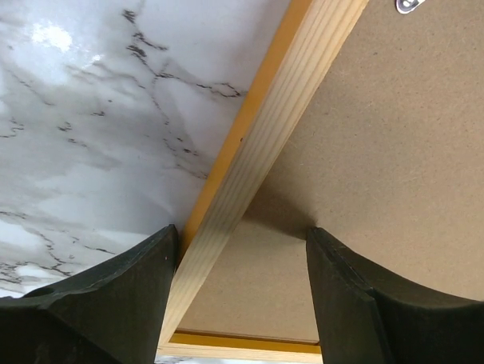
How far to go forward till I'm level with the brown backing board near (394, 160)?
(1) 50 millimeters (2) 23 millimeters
(2) 23 millimeters
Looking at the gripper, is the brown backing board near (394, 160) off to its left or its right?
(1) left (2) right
(2) right
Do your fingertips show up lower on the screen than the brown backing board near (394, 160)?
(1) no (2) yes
(2) yes
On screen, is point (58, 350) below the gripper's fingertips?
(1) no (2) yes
(2) yes
